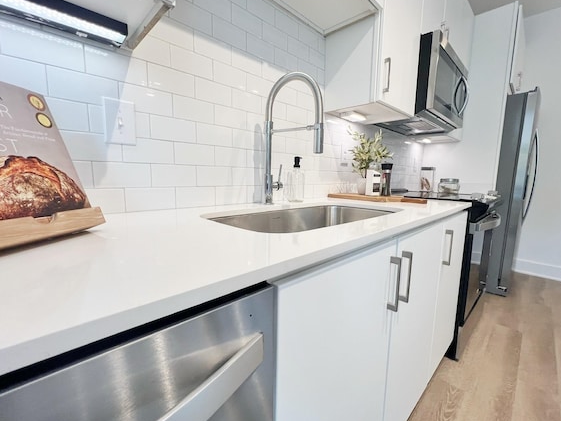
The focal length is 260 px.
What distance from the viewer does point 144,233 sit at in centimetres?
59

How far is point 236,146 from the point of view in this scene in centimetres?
111

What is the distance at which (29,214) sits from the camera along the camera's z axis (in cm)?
48

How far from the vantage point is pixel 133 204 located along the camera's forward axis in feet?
2.84

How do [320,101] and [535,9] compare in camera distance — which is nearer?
[320,101]

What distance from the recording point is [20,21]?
2.19 ft

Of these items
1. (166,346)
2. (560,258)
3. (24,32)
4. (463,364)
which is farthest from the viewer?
(560,258)

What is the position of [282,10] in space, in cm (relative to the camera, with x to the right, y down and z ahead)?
(1, -94, 122)

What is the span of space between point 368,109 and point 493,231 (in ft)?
5.74

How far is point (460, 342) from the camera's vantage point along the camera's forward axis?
1500 millimetres

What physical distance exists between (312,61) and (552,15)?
9.53 ft

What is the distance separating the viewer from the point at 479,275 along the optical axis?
82.4 inches

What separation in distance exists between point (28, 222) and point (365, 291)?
0.69 metres

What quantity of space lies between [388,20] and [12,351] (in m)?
1.64

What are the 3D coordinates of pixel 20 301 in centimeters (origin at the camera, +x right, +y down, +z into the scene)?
(-26, 9, 28)

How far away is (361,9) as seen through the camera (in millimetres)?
1203

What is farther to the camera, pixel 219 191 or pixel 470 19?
pixel 470 19

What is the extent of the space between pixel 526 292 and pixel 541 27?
8.55ft

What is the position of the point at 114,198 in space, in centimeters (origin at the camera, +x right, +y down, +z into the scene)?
(-51, -4, 83)

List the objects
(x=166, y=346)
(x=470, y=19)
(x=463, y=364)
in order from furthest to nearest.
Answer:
1. (x=470, y=19)
2. (x=463, y=364)
3. (x=166, y=346)

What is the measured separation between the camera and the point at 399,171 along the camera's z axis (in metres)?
2.21

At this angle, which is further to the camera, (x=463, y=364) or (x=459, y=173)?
(x=459, y=173)

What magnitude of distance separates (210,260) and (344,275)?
1.00ft
